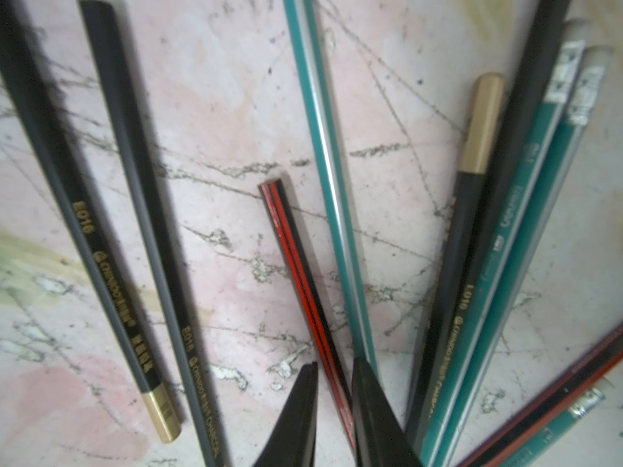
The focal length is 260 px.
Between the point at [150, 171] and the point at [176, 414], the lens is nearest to the point at [150, 171].
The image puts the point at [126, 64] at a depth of 0.072m.
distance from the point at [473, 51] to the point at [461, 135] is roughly 0.021m
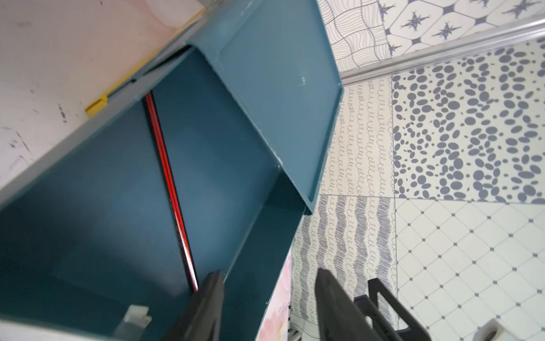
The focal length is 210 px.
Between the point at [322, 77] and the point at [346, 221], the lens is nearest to the point at [322, 77].
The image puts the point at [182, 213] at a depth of 0.186m.
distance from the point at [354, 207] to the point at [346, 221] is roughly 0.046m
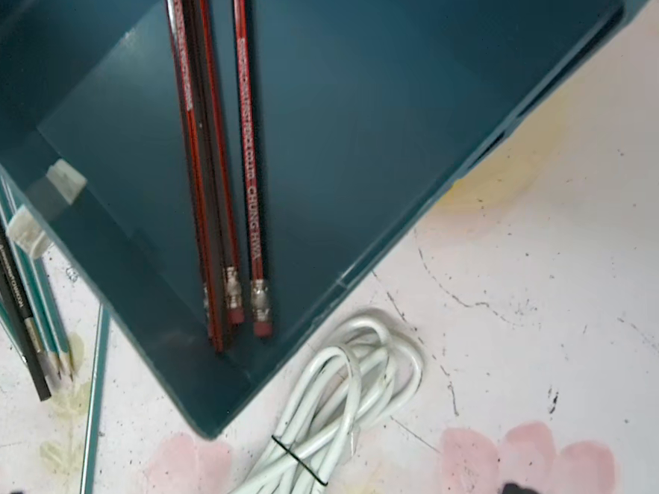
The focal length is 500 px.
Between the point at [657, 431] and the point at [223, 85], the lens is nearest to the point at [223, 85].
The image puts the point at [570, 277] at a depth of 0.346m.
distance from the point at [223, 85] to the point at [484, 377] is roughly 0.238m
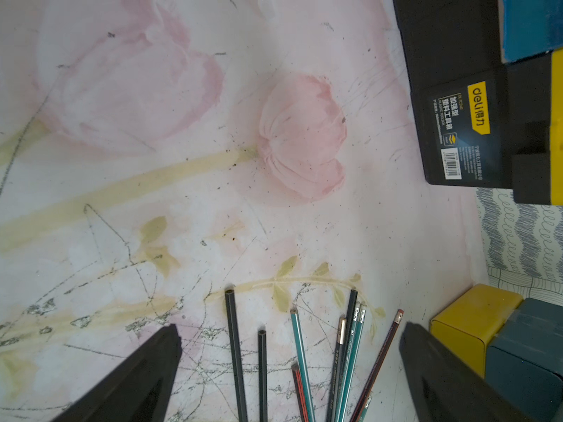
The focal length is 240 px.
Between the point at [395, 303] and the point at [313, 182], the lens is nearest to the point at [313, 182].
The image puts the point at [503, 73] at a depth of 0.223m.
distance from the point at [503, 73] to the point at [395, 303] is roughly 0.278m
